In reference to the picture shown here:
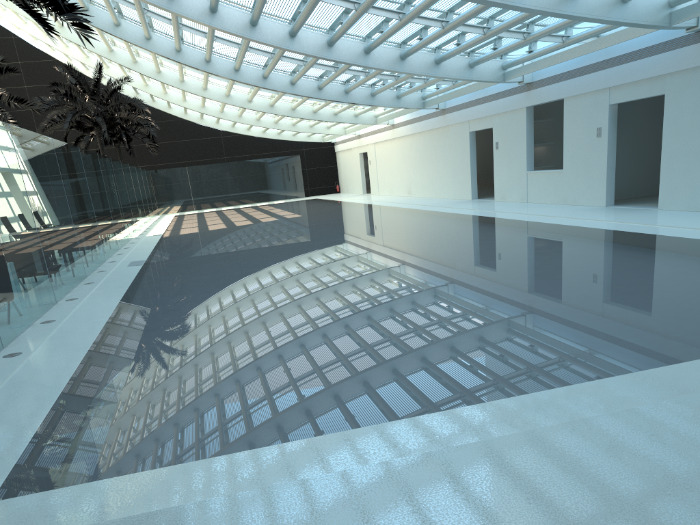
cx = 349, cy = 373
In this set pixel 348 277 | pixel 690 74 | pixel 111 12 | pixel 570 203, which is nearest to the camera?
pixel 348 277

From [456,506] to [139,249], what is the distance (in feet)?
52.7

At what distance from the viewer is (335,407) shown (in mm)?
4183

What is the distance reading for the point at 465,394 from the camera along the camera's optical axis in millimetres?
4155

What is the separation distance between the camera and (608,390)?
12.9ft

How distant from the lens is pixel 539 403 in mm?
3849

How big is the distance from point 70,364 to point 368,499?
4.33 metres

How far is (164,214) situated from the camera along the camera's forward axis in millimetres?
36863

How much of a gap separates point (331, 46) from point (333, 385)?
13157mm

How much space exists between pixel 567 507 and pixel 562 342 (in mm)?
2634

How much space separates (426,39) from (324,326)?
33.7ft

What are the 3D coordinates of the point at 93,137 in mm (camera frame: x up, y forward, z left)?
(12421, 31321, 13454)

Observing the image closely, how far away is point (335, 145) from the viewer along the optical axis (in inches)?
1534

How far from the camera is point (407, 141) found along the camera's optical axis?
86.7 feet

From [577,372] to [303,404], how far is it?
2.01m

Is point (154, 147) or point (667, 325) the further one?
point (154, 147)

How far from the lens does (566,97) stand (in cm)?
1502

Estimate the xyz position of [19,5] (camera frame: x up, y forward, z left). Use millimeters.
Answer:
(6008, 9741, 5402)

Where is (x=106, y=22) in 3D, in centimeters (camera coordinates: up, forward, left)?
(1099, 1866, 761)

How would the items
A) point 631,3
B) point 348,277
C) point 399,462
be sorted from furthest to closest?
point 631,3 > point 348,277 > point 399,462

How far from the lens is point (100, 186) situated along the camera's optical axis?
52.5 ft

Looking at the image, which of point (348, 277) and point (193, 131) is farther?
point (193, 131)

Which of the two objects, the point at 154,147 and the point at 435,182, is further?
the point at 154,147
